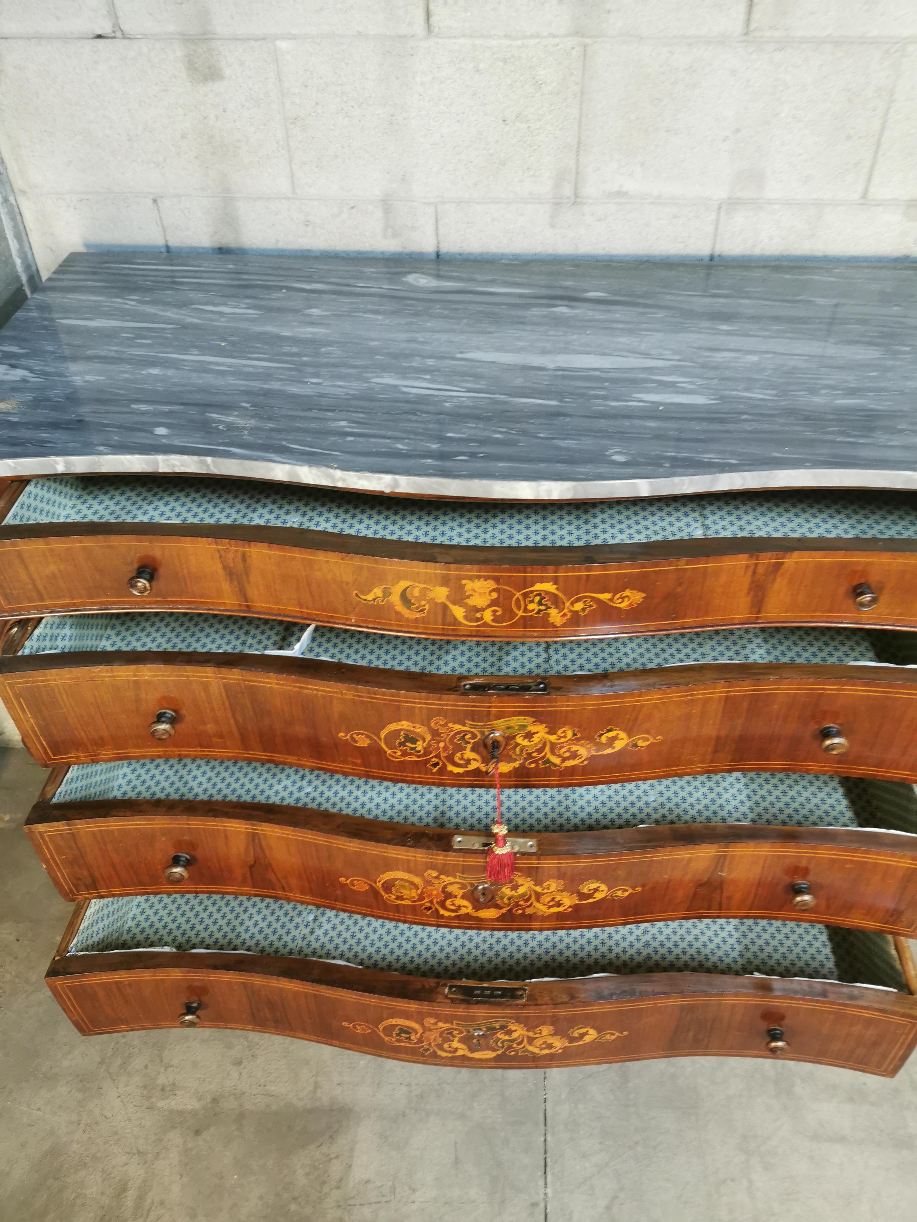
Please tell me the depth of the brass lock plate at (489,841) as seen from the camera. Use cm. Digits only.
177.6
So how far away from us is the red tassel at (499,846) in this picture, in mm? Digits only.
1733
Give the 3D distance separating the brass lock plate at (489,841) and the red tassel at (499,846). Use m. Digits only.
0.044
